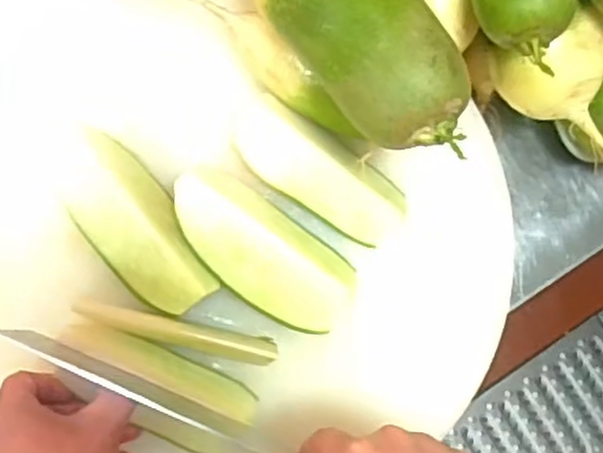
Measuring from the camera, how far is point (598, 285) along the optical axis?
1480 mm

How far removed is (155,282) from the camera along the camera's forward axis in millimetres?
495

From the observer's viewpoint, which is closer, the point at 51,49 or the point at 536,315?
the point at 51,49

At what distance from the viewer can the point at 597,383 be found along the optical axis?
1.46 metres

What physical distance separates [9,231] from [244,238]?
175 mm

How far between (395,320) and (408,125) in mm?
189

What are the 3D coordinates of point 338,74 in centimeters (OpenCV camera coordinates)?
(2.2, -9.1, 43.6)

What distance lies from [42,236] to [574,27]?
1.313 ft

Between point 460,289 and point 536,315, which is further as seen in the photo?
point 536,315

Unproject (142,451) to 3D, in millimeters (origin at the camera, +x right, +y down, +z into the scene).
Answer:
(-112, 159, 493)

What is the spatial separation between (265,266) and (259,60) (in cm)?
14.8

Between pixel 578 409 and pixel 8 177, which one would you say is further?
pixel 578 409

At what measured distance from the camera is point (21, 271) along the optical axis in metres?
0.51

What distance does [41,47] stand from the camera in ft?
1.93

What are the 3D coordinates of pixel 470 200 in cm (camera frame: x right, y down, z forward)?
(13.3, -2.0, 57.3)

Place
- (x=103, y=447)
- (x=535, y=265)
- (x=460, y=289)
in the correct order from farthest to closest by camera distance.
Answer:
(x=535, y=265), (x=460, y=289), (x=103, y=447)

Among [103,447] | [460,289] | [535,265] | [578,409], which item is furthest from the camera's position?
[578,409]

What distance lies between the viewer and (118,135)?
0.53 metres

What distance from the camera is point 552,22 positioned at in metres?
0.44

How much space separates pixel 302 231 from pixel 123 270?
5.23 inches

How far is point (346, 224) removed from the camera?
1.756 feet

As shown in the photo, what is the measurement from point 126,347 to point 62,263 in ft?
0.26

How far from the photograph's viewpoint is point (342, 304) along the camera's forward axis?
0.51 metres
